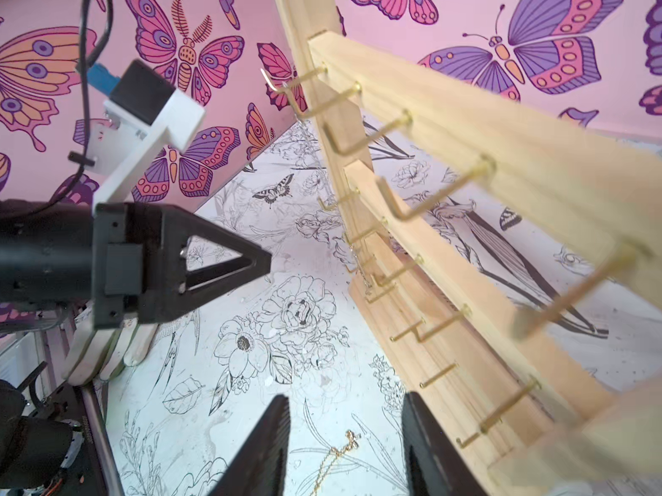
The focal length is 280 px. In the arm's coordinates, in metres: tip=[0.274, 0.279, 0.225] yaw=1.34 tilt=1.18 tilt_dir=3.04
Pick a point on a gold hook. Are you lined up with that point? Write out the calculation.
Gold hook: at (403, 120)
Going straight down, the gripper lands at: (419, 469)
Gap right in the picture ~ 0.036 m, after correcting for the viewing angle (in raw pixels, the point is left of the landing spot)
Gap up in the picture ~ 0.083 m
Picture right, in the arm's axes = (cos(yaw), sin(yaw)) = (cos(1.34), sin(1.34)) = (0.229, 0.973)
Picture up, in the arm's axes = (-sin(yaw), cos(yaw)) = (-0.973, 0.229)
Move = gap right * picture right + gap up * picture up = 0.036 * (0.229, 0.973) + 0.083 * (-0.973, 0.229) = (-0.073, 0.054) m
New position = tip + move = (0.274, 0.279) + (-0.073, 0.054) = (0.201, 0.333) m
Length of the move = sqrt((-0.073)**2 + 0.054**2) = 0.091 m
Lined up (within 0.02 m)? 0.091 >= 0.02, so no
